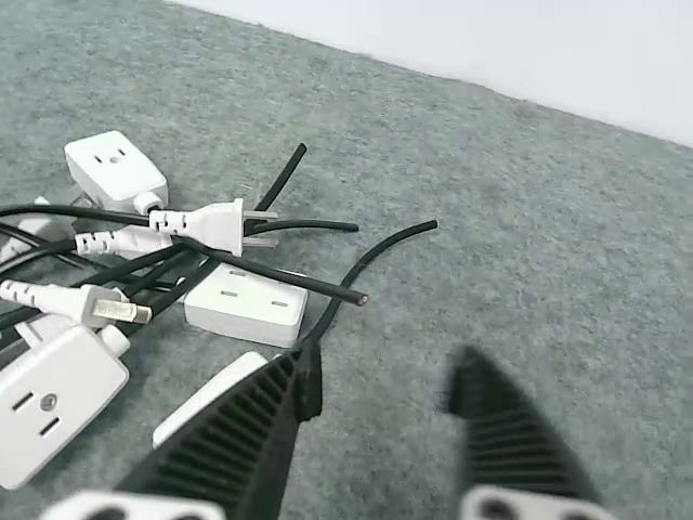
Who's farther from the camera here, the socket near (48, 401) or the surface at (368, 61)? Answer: The surface at (368, 61).
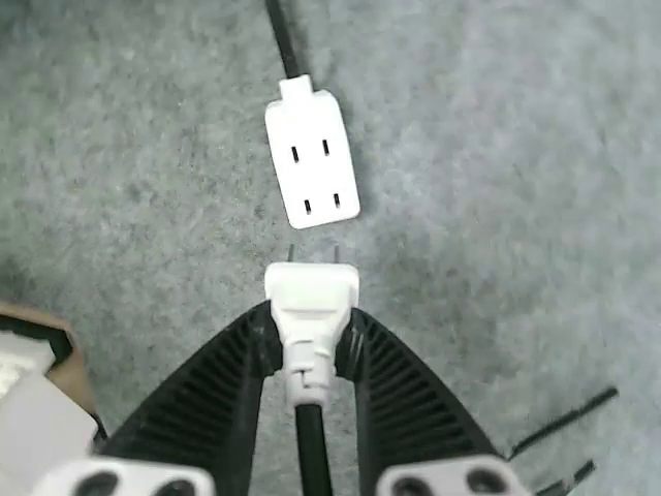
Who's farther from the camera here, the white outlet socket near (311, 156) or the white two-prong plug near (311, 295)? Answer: The white outlet socket.
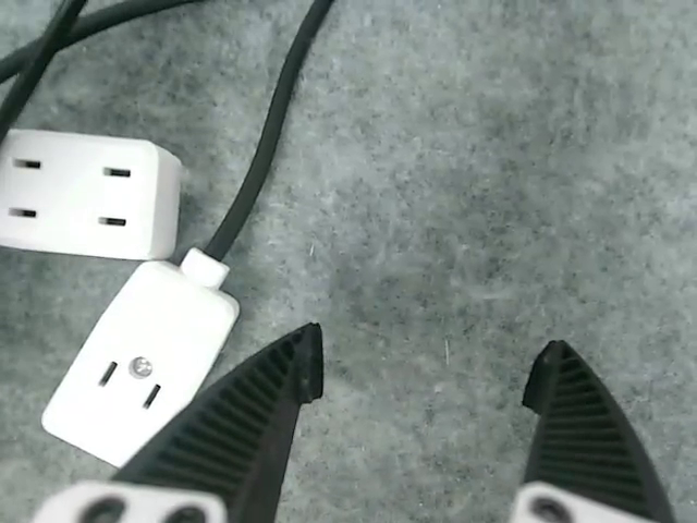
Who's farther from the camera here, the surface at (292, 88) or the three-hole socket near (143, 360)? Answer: The surface at (292, 88).
